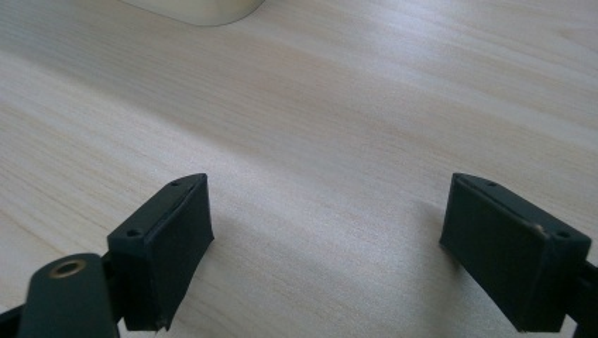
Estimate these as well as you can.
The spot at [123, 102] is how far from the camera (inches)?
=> Maybe 5.3in.
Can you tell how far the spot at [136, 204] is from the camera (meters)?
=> That's 0.112m.
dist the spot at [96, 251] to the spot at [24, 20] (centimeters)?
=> 14.3cm or so.
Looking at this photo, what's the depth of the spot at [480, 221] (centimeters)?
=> Around 7.4cm.
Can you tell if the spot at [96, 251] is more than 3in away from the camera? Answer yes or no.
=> Yes.
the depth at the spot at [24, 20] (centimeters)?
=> 16.2cm, roughly.
